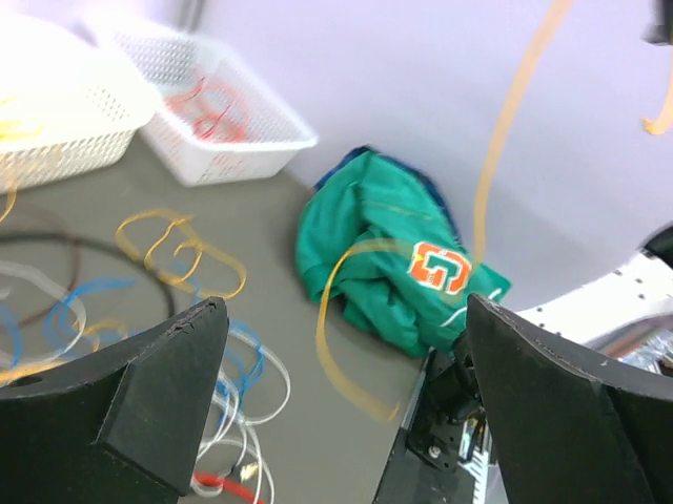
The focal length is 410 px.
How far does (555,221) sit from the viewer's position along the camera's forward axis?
694 mm

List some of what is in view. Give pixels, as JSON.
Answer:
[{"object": "blurred yellow cable", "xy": [324, 349]}]

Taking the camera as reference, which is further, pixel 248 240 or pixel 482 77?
pixel 482 77

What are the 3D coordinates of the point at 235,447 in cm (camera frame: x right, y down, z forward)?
(-10.3, 18.8, 39.2)

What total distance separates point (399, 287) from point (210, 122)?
0.50 m

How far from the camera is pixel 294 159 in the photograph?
2.786ft

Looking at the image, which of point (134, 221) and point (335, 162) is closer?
point (134, 221)

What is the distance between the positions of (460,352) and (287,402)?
21.3cm

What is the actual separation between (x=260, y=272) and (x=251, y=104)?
386 mm

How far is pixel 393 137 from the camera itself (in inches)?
29.46

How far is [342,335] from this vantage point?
0.57 meters

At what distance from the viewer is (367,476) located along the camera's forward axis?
0.44 meters

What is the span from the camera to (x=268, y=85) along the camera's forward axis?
807 mm

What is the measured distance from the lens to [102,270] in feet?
1.49

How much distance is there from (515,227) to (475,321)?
0.65m

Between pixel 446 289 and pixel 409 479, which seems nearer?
pixel 409 479

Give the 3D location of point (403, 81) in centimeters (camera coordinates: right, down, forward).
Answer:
(10.6, -29.5, 70.4)

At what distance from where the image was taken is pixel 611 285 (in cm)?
47.5
